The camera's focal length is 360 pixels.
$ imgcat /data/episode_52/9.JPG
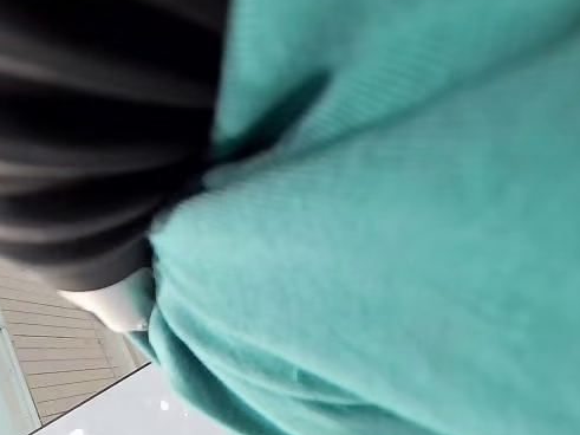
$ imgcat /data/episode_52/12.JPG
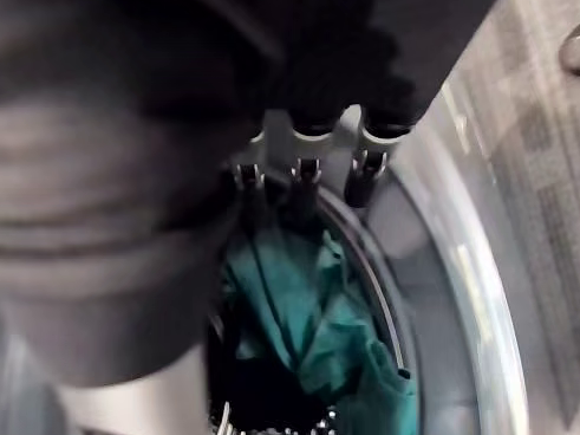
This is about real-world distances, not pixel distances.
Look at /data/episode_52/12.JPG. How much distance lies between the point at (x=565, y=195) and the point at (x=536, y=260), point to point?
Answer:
approx 9.1 cm
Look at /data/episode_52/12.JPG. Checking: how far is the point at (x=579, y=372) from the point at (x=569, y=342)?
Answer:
That's roughly 4.3 cm.
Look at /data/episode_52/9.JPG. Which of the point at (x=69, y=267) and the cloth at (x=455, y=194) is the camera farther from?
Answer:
The point at (x=69, y=267), I'd say.
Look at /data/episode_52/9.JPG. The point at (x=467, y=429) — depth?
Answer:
About 5.7 cm.
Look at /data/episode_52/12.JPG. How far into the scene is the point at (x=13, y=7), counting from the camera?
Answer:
About 3.0 cm.
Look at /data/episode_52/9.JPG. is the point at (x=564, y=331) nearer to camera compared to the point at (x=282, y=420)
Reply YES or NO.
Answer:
YES.
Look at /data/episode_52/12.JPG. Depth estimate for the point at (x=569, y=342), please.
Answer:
About 46.0 cm from the camera.
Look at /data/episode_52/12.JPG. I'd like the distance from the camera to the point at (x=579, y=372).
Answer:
Looks like 45.5 cm.
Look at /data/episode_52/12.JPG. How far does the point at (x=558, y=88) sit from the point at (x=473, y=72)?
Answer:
About 10.8 cm.
